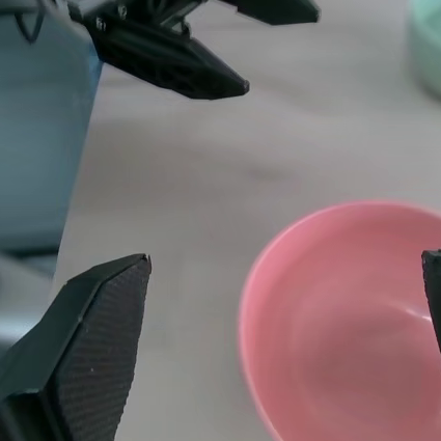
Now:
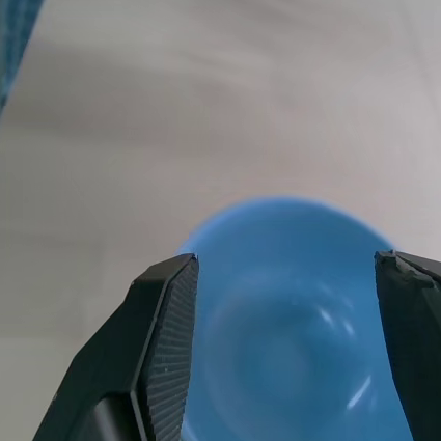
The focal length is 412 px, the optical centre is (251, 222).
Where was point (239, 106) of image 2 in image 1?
[290, 105]
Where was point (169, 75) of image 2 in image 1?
hidden
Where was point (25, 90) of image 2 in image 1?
[95, 144]
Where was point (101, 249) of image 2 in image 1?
[176, 264]
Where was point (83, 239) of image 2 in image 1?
[159, 258]
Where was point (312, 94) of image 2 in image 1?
[367, 74]
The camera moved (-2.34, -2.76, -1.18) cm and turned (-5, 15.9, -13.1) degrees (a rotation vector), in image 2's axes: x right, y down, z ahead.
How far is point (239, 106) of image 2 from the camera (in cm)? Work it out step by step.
Same point in image 1: (290, 105)
Lens distortion: small
Without the rotation = (290, 105) rotated by (5, -15.9, 13.1) degrees = (206, 64)
Shift in y = 64 − 106 = -42 px
Pixels from centre = 64 − 222 = -158 px
Depth = (focal length × move down − pixels from centre × move ahead) / shift = (412 × (-2.76) − (-158) × (-1.18)) / (-42) = (-1137.12 − 186.44) / (-42) = -1323.56 / (-42) = 31.5 cm
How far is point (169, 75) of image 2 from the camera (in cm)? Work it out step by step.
Same point in image 1: hidden, so can't triangulate
Depth ≈ 30.5 cm
